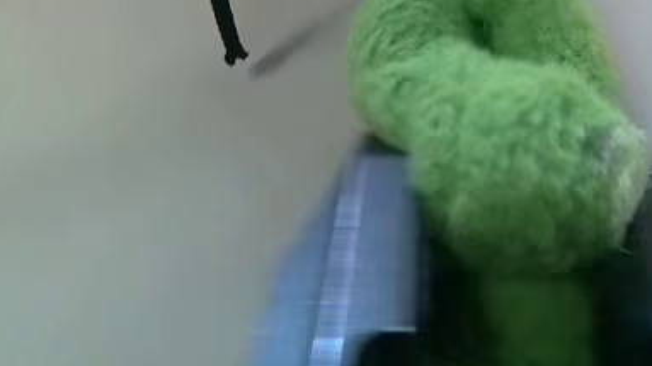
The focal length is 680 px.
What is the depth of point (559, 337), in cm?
7.2
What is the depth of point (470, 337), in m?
0.074
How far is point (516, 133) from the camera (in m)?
0.069
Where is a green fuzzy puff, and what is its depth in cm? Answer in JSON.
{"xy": [484, 74], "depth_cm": 7.7}
